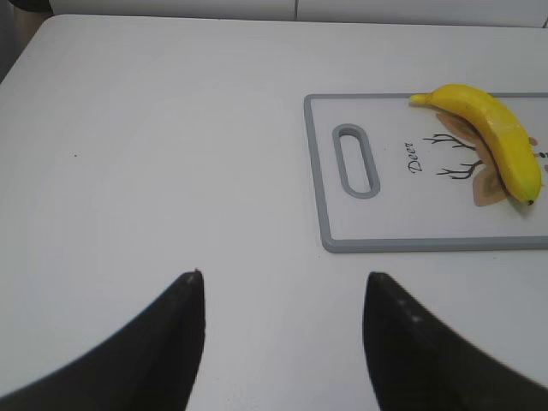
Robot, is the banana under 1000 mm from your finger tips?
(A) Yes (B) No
(A) Yes
